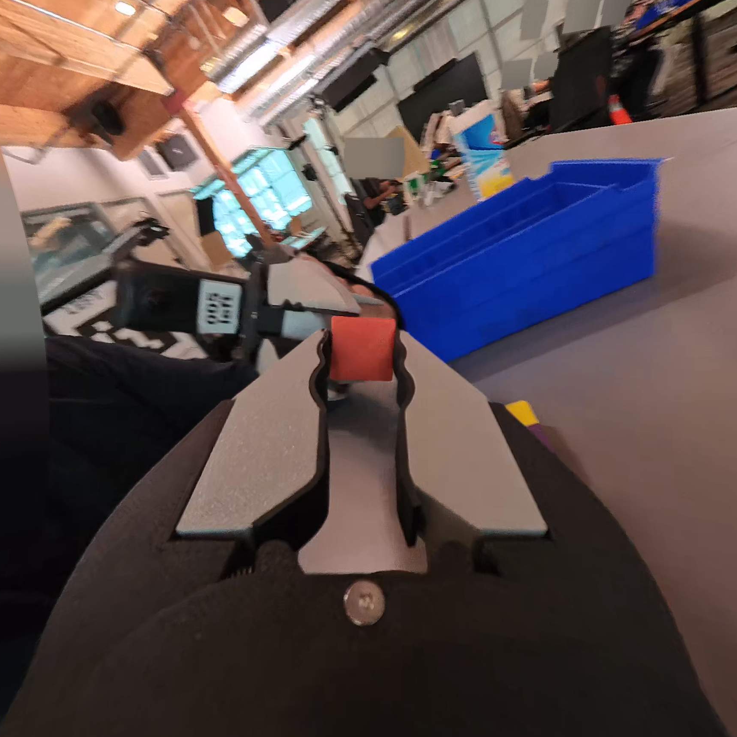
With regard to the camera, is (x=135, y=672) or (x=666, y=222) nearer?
(x=135, y=672)

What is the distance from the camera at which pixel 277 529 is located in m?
0.066

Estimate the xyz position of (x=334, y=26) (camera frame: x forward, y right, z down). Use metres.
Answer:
(4.541, -0.457, -4.568)

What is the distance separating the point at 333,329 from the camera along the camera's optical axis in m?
0.133

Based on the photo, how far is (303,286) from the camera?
0.168 metres

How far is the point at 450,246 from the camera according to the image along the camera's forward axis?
1.673 ft

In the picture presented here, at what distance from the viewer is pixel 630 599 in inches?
2.16

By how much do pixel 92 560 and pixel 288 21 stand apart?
4.928 metres

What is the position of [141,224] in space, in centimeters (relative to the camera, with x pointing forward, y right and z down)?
(176.0, -118.1, -75.3)

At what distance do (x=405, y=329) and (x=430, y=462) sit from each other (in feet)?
0.964

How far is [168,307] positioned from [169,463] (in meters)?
0.193

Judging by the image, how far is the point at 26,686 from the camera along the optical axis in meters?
0.045

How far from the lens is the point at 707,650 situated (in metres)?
0.136

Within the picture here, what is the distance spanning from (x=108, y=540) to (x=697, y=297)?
0.394 m

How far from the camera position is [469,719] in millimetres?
40

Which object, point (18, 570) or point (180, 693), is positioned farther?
point (18, 570)

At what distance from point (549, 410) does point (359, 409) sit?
0.203 metres

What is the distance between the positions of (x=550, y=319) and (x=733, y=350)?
0.144 metres

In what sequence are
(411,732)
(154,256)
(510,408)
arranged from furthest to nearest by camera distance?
(154,256) → (510,408) → (411,732)

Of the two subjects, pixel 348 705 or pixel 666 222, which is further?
pixel 666 222

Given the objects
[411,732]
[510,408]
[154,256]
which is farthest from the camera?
[154,256]

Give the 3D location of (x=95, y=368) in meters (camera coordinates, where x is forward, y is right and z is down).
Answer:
(0.403, -0.324, -0.001)

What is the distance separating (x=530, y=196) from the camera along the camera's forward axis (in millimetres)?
468
